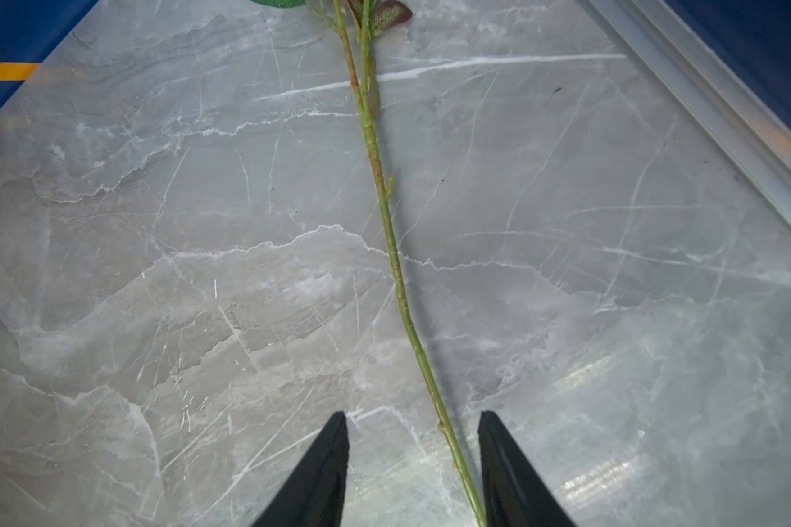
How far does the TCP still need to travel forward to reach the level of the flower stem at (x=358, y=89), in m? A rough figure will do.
About 0.14 metres.
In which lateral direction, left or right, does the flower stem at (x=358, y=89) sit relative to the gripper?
Left.
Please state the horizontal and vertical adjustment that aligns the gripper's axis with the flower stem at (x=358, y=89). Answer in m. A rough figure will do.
0.03 metres to the left, 0.09 metres up.
